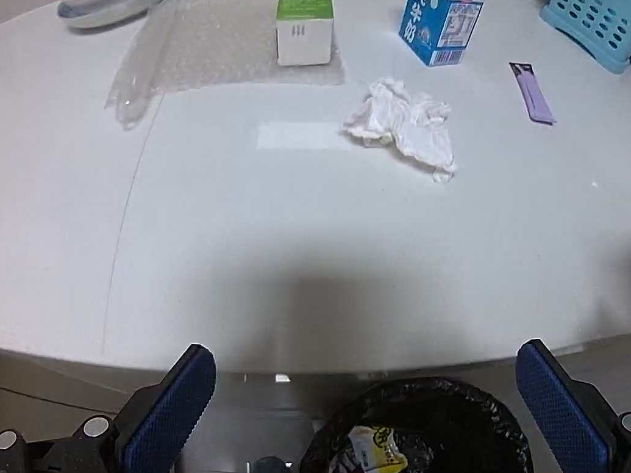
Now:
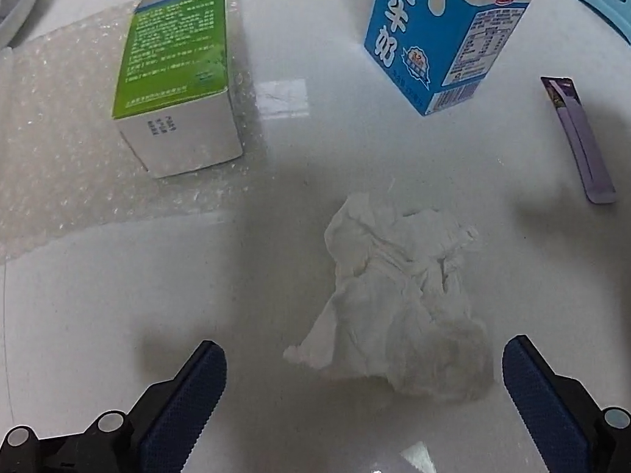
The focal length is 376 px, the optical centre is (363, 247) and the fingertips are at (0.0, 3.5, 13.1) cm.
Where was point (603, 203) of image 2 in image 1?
[541, 121]
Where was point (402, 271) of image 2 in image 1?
[406, 106]
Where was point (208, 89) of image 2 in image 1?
[324, 18]
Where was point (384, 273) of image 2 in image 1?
[396, 104]
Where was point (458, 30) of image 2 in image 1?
[443, 14]
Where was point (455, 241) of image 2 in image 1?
[436, 105]
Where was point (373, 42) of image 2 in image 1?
[403, 30]
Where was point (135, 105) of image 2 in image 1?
[288, 17]
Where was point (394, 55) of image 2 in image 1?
[414, 35]
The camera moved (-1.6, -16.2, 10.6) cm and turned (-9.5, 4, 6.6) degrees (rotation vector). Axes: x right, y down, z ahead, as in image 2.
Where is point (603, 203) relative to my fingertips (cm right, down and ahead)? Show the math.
In image 1: (541, 121)
Lens distortion: too large to triangulate
Depth: about 20.0 cm
Right of the camera: about 15.1 cm
Down from the camera: about -2.7 cm
From the fingertips = (right, down, depth) - fingertips = (15.1, -2.7, 20.0) - (0.0, 3.5, 13.1) = (15.1, -6.2, 6.9) cm
Between the fingers? no
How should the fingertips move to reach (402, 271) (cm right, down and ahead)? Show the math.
In image 1: (406, 106)
Lens distortion: small
Without the rotation = (406, 106) rotated by (9.5, -4, -6.6) degrees = (360, 27)
Shift in y = 27 - 271 = -244 px
Pixels from centre = 27 - 247 = -220 px
Depth = (focal length * move down - pixels from centre * move ahead) / shift = (376 * (-16.2) - (-220) * 10.6) / (-244) = (-6091.2 - (-2332)) / (-244) = -3759.2 / (-244) = 15.4 cm
Right of the camera = (x - centre x) * depth / focal length = (402 - 363) * 15.4 / 376 = 1.6 cm
Down from the camera = (y - centre y) * depth / focal length = (271 - 247) * 15.4 / 376 = 1.0 cm
From the fingertips = (right, down, depth) - fingertips = (1.6, 1.0, 15.4) - (0.0, 3.5, 13.1) = (1.6, -2.5, 2.3) cm
Between the fingers? no
